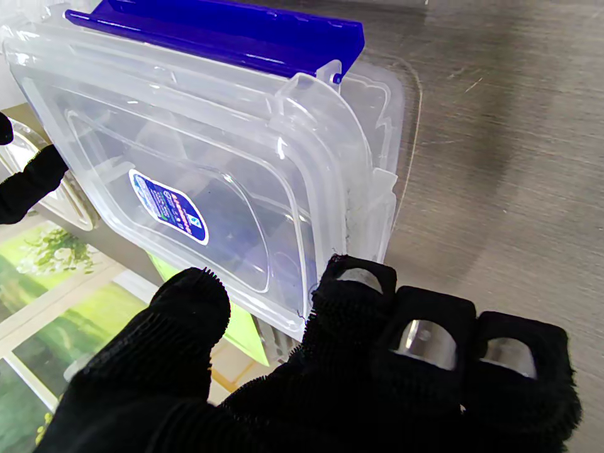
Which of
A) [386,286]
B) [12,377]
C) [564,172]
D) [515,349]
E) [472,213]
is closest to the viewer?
[515,349]

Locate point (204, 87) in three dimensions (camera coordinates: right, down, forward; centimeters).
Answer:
(-3.0, -4.4, 11.1)

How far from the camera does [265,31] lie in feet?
0.397

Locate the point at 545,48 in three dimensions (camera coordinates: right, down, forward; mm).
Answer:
(81, -59, 114)

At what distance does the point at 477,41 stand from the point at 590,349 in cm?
16.6

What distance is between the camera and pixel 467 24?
0.401 ft

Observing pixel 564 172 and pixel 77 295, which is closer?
pixel 564 172

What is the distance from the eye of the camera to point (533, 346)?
0.083 m

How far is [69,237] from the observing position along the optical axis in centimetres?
72.6

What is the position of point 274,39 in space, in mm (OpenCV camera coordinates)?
(-9, -62, 118)

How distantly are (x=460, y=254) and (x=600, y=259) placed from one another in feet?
0.194

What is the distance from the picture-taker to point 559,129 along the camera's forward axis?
0.125m

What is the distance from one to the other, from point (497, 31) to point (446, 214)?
0.084m

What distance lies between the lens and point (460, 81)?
0.135m

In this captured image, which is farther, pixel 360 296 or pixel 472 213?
pixel 472 213

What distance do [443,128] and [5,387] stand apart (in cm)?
61.3

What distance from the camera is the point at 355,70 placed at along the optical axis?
0.157 m

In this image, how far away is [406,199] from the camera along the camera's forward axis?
184 mm

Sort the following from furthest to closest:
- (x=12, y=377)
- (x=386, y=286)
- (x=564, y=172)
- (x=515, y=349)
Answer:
(x=12, y=377), (x=564, y=172), (x=386, y=286), (x=515, y=349)

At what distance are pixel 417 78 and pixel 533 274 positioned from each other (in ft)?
0.362

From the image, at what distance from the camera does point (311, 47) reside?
0.369ft

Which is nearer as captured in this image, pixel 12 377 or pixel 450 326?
pixel 450 326

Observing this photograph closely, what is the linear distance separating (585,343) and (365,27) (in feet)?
0.627
